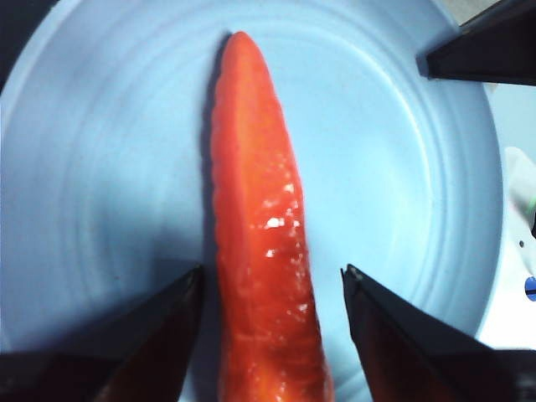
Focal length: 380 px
Find the offset of the carrot at (x=260, y=218) from the fingertip point, expressed in the gripper frame. Reply in plain English.
Answer:
Estimate: 0.4 cm left, 2.5 cm up and 0.5 cm back.
